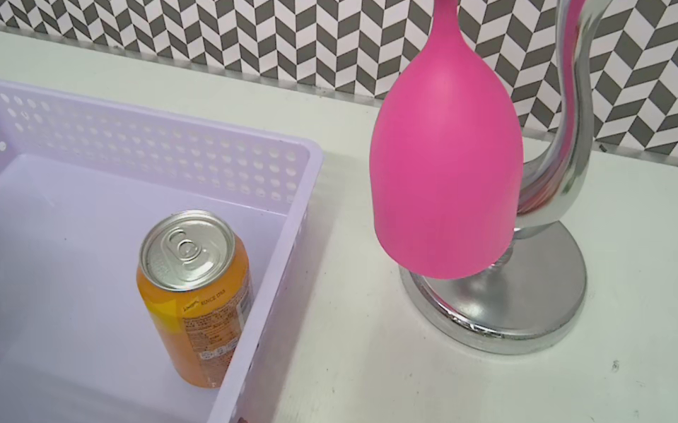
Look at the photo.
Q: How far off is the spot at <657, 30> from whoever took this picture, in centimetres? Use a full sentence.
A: Seen from the camera, the spot at <657, 30> lies at a depth of 44.5 centimetres.
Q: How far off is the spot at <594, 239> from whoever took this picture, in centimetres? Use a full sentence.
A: Seen from the camera, the spot at <594, 239> lies at a depth of 45.1 centimetres.
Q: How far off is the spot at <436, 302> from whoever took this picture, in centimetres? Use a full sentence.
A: Seen from the camera, the spot at <436, 302> lies at a depth of 36.9 centimetres.
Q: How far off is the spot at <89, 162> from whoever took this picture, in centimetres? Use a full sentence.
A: Seen from the camera, the spot at <89, 162> lies at a depth of 42.1 centimetres.
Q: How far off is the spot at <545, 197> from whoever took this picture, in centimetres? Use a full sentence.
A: Seen from the camera, the spot at <545, 197> lies at a depth of 32.3 centimetres.
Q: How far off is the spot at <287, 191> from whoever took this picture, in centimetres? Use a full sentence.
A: Seen from the camera, the spot at <287, 191> lies at a depth of 40.2 centimetres.
